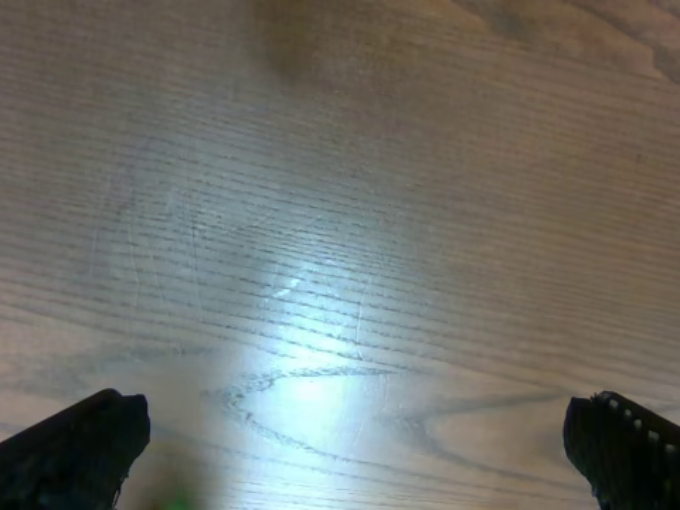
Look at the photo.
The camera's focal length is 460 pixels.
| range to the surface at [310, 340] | 10.0 inches |
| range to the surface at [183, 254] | 9.1 inches |
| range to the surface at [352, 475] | 11.8 inches |
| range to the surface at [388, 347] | 10.2 inches |
